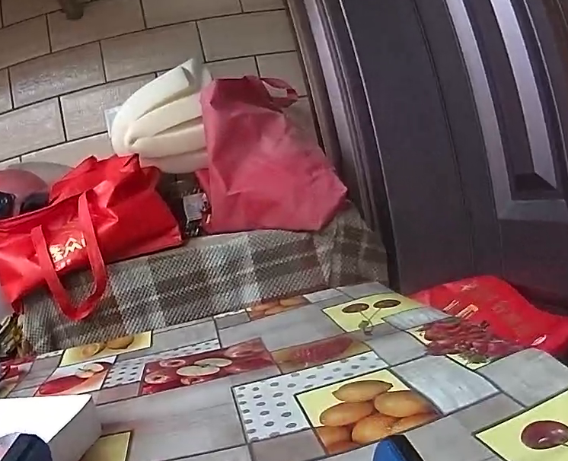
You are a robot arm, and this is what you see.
Of the spot at pixel (411,355) and the spot at pixel (473,58), is the latter farther from the camera? (yes/no) yes
From this vantage point, how far off is the spot at pixel (29,303)? Round it. 0.83m
How far is the spot at pixel (22,159) from me, looking through this camera? Round it. 1.13m
depth from camera for the spot at pixel (341,106)
Round it. 1.01m
Compute the depth of the spot at pixel (549,0) in camera coordinates. Round it. 0.55m
Any idea how far the spot at pixel (473,58) is from the spot at pixel (341,106)? Round it. 0.32m
how far is it the spot at pixel (165,348) to the spot at pixel (22,159)
Round it. 0.80m
Let me know the depth of the spot at pixel (165,348). Round it. 0.66m
